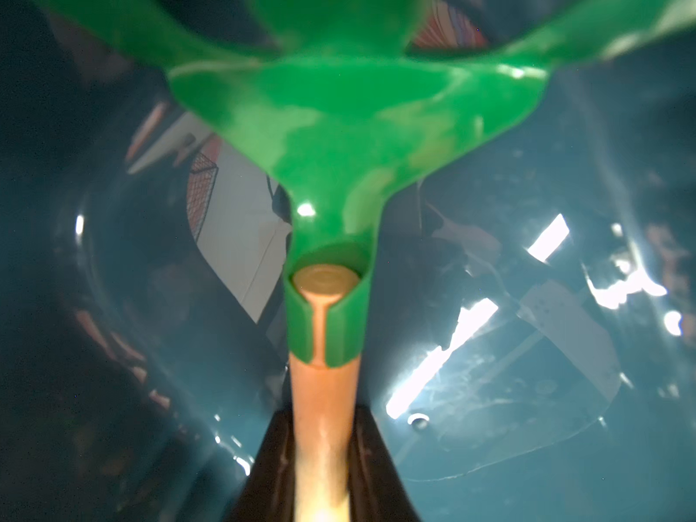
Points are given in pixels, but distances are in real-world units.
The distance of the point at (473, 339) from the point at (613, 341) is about 3.3 centimeters.
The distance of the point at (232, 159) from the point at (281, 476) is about 7.0 centimeters.
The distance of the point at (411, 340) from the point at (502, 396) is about 3.3 centimeters.
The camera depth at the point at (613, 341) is 8.0 centimeters.
